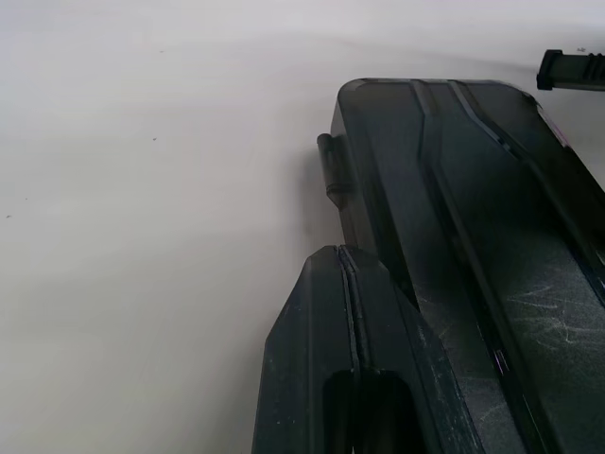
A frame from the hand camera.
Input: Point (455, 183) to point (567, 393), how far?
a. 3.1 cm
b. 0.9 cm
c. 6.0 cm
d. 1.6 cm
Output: c. 6.0 cm
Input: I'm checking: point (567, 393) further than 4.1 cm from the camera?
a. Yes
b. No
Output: a. Yes
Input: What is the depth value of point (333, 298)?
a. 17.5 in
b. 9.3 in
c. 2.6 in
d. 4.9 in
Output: c. 2.6 in
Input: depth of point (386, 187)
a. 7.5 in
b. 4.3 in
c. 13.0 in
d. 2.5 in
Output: b. 4.3 in
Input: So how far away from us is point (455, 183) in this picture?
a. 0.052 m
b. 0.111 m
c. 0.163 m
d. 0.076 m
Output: b. 0.111 m
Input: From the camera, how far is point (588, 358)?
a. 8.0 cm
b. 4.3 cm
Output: a. 8.0 cm
